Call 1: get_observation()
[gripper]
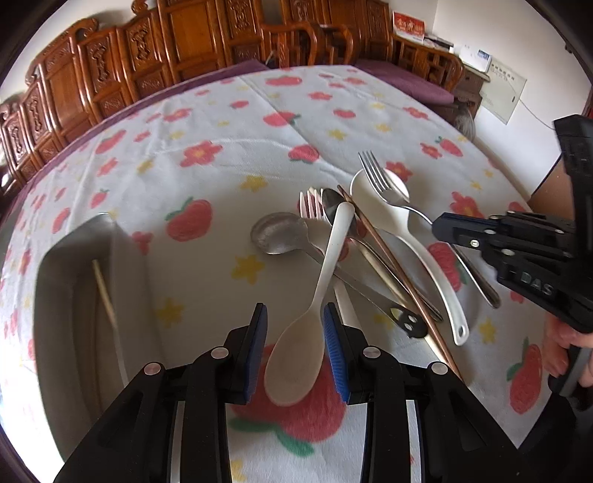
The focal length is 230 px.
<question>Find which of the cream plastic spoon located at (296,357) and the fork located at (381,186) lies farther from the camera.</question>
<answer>The fork</answer>
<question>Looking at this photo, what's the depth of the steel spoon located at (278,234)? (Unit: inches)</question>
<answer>Approximately 7.3 inches</answer>
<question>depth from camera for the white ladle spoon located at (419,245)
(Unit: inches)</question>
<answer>Approximately 6.4 inches</answer>
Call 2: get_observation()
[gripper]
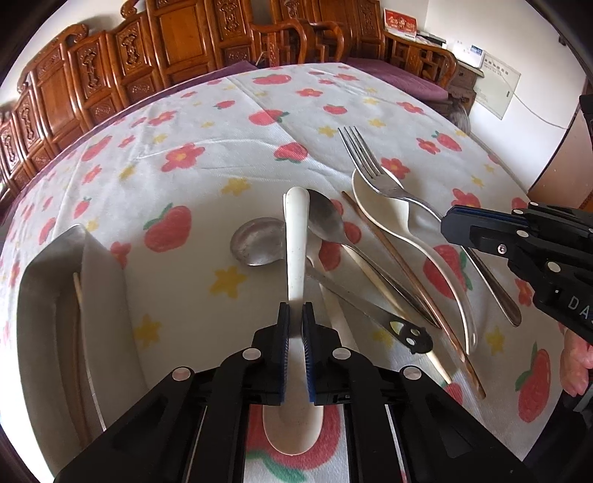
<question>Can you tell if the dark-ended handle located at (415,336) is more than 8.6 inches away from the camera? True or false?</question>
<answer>False</answer>
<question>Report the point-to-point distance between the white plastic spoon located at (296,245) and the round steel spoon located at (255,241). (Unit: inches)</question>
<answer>Approximately 2.1 inches</answer>
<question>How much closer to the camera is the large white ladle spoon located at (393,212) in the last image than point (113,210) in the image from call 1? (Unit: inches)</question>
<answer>1.7 inches</answer>
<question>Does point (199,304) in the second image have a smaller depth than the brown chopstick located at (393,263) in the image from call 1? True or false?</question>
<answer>True</answer>
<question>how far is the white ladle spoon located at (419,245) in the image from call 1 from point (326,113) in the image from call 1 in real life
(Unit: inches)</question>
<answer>Approximately 9.8 inches</answer>
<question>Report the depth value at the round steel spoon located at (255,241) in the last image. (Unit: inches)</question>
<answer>Approximately 6.6 inches</answer>
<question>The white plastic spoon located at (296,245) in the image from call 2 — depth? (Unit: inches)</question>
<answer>Approximately 4.9 inches</answer>
